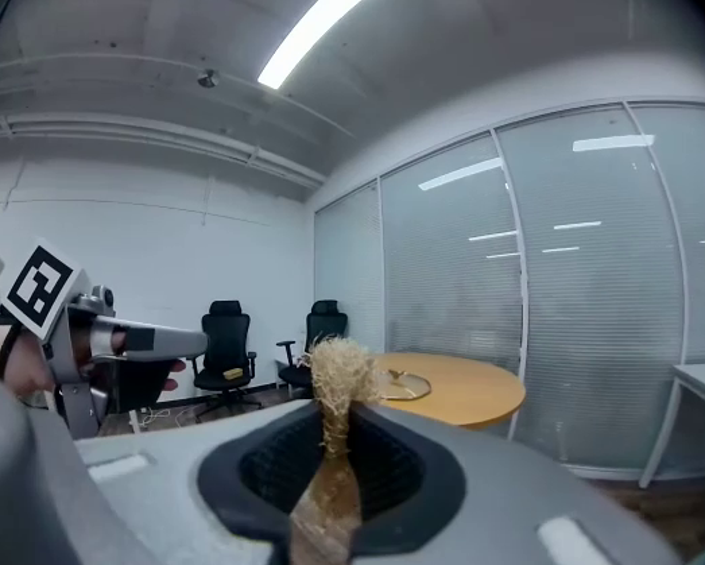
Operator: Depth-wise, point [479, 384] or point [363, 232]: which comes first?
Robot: Point [479, 384].
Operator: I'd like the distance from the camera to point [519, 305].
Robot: 108 centimeters.
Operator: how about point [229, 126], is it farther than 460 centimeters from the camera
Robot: No.
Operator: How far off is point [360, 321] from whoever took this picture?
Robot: 201 centimeters.
